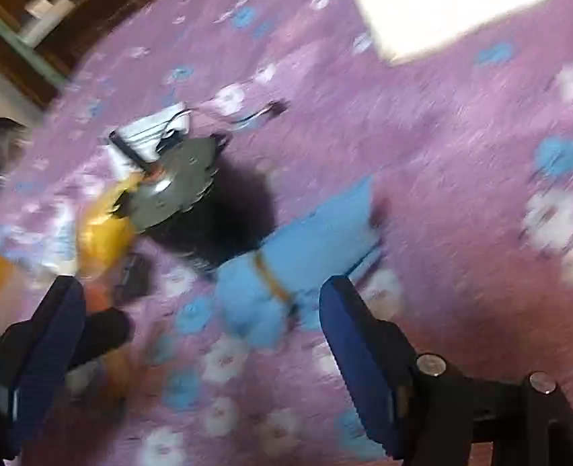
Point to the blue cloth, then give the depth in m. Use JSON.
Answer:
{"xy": [291, 264], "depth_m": 0.162}

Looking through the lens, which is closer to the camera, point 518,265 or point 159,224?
point 518,265

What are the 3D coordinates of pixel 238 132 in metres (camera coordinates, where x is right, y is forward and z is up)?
(-0.032, 0.276, 0.068)

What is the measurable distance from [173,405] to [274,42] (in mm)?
290

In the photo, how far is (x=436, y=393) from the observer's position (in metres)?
0.074

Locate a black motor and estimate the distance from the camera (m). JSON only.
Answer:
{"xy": [197, 204], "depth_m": 0.178}

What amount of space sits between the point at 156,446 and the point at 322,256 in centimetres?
11.9

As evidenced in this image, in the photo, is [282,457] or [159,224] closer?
[282,457]

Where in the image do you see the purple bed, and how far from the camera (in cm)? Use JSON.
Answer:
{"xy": [541, 324], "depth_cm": 12.3}

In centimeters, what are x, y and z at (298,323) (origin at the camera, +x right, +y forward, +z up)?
(0.6, 17.8, -3.9)

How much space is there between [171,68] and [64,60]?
1.250m

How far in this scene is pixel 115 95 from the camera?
0.489 meters

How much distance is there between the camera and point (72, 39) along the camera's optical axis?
125.2 centimetres

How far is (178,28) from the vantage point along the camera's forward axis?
500 millimetres

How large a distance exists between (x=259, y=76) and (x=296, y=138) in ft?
0.234

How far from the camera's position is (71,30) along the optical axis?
1.217m

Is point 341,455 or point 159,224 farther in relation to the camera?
point 159,224

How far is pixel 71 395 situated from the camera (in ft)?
0.717

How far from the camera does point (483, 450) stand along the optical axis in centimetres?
11.1

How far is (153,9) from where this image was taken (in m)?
0.635
